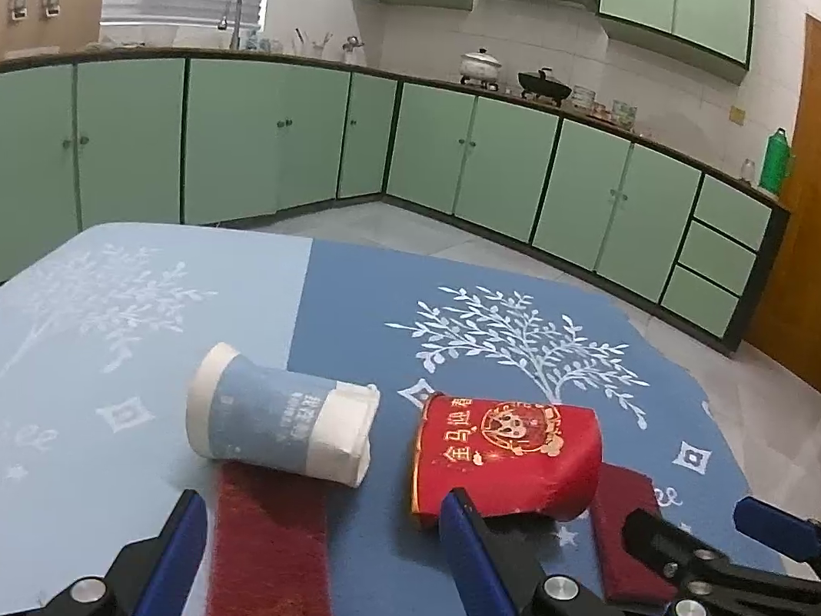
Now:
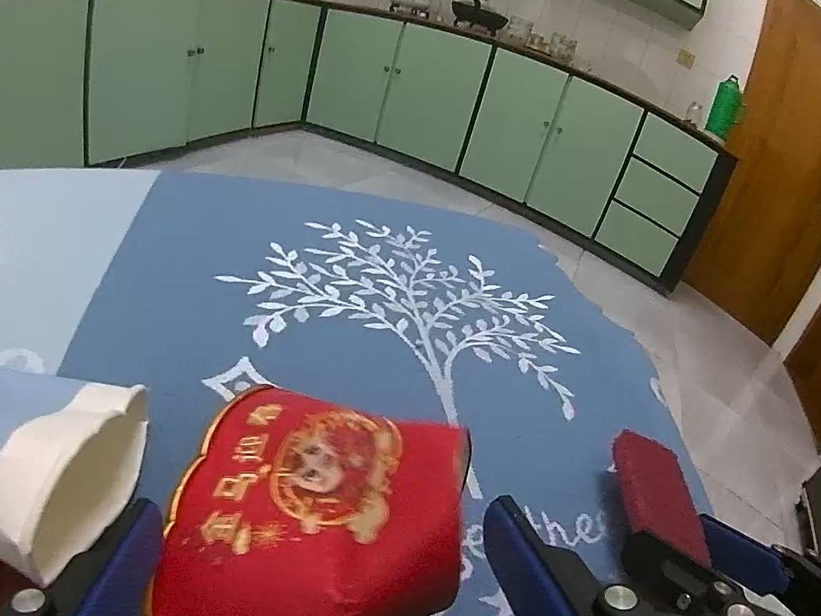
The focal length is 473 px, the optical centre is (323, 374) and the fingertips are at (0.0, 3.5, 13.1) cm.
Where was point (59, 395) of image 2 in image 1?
[326, 383]
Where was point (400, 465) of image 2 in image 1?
[562, 423]
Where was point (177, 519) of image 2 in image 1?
[423, 452]
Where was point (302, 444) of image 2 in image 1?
[497, 415]
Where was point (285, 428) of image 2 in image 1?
[481, 408]
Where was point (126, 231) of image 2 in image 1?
[303, 284]
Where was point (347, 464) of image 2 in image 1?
[528, 424]
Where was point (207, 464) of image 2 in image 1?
[430, 426]
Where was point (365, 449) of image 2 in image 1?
[538, 416]
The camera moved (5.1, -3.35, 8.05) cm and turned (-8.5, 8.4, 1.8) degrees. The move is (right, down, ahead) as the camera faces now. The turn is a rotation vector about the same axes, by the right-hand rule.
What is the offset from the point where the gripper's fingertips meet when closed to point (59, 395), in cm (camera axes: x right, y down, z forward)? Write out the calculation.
In image 1: (326, 383)
Lens distortion: too large to triangulate
Estimated depth ≈ 12.5 cm
Right of the camera ≈ -7.9 cm
Down from the camera ≈ 0.6 cm
From the fingertips = (right, down, depth) - fingertips = (-7.9, 0.6, 12.5) - (0.0, 3.5, 13.1) = (-7.9, -2.9, -0.6) cm
Would closing now pinch that exact spot? no
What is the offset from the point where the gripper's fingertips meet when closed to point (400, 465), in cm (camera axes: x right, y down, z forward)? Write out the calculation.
In image 1: (562, 423)
Lens distortion: noticeable, but triangulation still works here
With the camera's turn undone = (562, 423) rotated by (8.5, -8.4, -1.8) degrees = (480, 346)
Shift in y = 346 - 465 = -119 px
Pixels from centre = 346 - 374 = -28 px
Depth = (focal length × move down - pixels from centre × move ahead) / shift = (473 × (-3.35) - (-28) × 8.05) / (-119) = (-1584.55 - (-225.4)) / (-119) = -1359.15 / (-119) = 11.4 cm
Right of the camera = (x - centre x) × depth / focal length = (400 - 323) × 11.4 / 473 = 1.9 cm
Down from the camera = (y - centre y) × depth / focal length = (465 - 374) × 11.4 / 473 = 2.2 cm
From the fingertips = (right, down, depth) - fingertips = (1.9, 2.2, 11.4) - (0.0, 3.5, 13.1) = (1.9, -1.3, -1.7) cm
Would closing now pinch that exact spot? maybe
